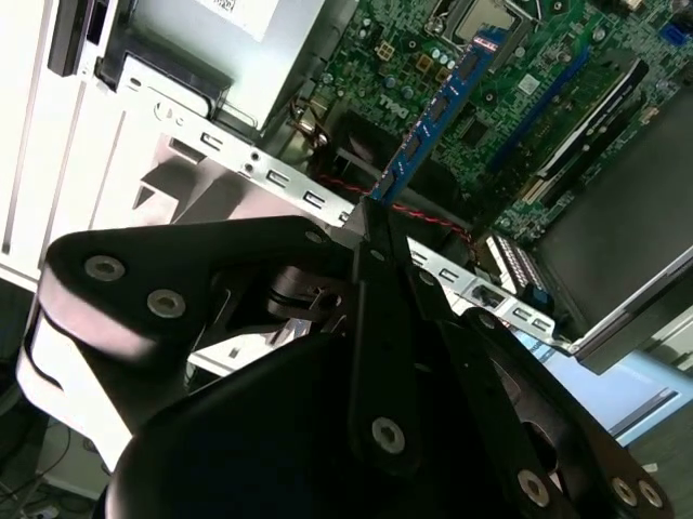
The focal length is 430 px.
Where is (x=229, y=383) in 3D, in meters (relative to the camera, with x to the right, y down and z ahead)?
(-0.019, 0.020, 0.069)

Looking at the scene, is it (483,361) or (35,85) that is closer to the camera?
(483,361)

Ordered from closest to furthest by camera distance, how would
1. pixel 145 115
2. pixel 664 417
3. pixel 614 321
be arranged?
pixel 145 115, pixel 614 321, pixel 664 417

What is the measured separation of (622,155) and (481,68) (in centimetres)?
27.2

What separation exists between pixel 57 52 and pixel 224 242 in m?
0.177

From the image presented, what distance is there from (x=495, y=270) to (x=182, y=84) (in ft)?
0.752

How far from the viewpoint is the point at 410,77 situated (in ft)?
1.112

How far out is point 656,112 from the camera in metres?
0.333

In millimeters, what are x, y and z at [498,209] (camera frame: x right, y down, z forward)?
(115, -36, 322)

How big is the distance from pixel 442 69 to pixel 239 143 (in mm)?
190

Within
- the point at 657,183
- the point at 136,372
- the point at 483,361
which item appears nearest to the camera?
the point at 136,372

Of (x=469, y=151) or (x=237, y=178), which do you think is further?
(x=237, y=178)

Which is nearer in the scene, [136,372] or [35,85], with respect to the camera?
[136,372]

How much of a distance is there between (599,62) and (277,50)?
0.775 ft

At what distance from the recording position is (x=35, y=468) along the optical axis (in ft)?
6.773

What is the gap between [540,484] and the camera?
0.223 feet

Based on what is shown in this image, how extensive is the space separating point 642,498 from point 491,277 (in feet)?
0.610

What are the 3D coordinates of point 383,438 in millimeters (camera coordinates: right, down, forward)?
(6, 27, 64)

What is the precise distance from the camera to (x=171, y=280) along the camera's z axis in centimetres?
7.8

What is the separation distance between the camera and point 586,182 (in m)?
0.371

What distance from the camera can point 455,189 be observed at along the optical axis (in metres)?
0.290

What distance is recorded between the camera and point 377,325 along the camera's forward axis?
0.282 feet

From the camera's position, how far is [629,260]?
29.2 cm
